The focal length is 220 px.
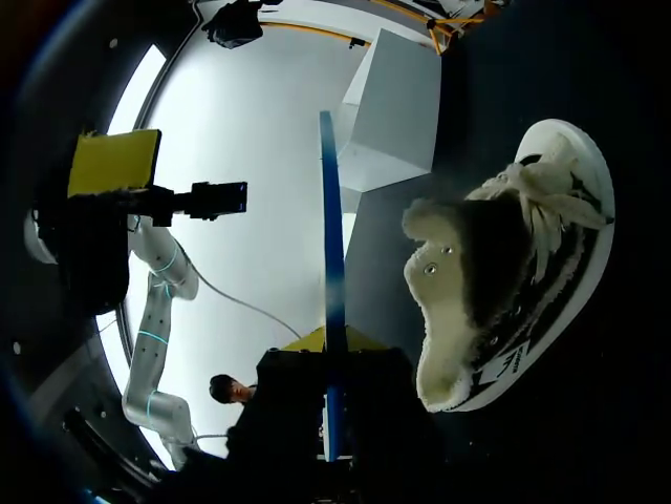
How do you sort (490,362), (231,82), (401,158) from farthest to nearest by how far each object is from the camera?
(231,82), (401,158), (490,362)

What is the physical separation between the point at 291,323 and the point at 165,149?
1796 millimetres

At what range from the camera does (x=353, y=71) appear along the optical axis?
4.366 feet

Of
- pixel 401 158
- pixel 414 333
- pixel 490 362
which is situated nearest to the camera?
pixel 490 362

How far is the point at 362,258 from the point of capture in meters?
0.563

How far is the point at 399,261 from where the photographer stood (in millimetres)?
369

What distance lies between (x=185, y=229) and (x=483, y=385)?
184.3cm

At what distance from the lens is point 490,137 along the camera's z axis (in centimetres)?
19.1

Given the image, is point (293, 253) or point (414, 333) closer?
point (414, 333)

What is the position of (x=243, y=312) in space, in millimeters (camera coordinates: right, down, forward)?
(-716, 477, 1548)

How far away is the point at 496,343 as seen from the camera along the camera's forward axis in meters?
0.082

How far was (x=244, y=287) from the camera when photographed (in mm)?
1565

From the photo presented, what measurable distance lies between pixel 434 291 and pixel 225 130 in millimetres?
1735

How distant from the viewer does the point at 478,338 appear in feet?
0.254

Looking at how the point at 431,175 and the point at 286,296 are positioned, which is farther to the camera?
the point at 286,296

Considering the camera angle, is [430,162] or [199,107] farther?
[199,107]

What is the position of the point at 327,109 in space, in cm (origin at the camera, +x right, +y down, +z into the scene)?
(-6.9, -103.1, 139.2)

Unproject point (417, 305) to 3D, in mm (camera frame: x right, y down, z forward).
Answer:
(113, 77, 290)

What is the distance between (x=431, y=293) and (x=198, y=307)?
5.865 ft

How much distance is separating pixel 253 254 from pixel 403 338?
1426mm

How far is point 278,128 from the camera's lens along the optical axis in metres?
1.377

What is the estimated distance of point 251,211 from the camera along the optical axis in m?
1.475

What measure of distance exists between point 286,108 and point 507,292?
5.618 ft
